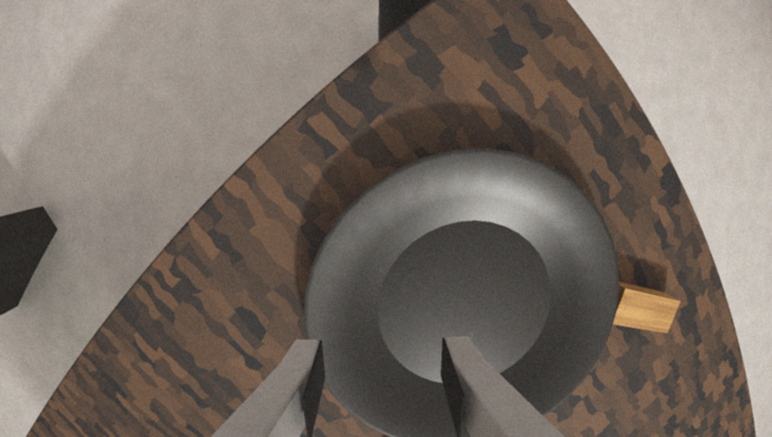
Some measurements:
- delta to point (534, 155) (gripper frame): 10.0cm to the right, 7.8cm up, 11.0cm forward.
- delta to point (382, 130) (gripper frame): 0.1cm to the right, 9.1cm up, 11.0cm forward.
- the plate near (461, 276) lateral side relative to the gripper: Right.
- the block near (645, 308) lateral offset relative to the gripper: 19.5cm to the right.
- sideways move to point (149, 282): 17.1cm to the left.
